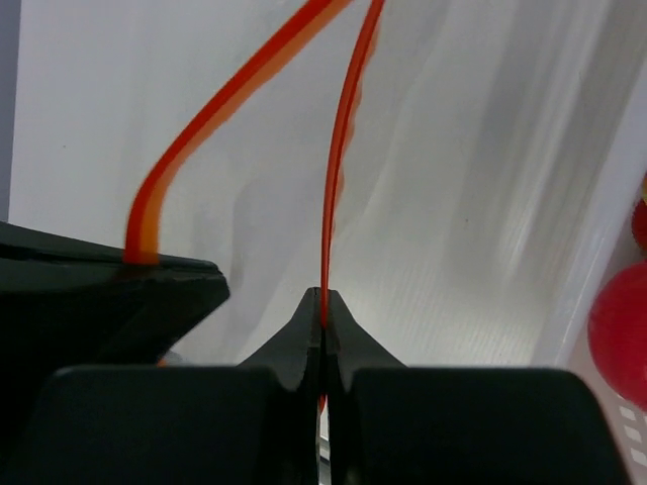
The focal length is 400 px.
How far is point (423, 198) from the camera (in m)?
0.28
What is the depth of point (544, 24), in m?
0.24
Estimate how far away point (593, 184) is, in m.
0.24
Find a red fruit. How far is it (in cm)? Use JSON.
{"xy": [619, 312], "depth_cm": 18.5}
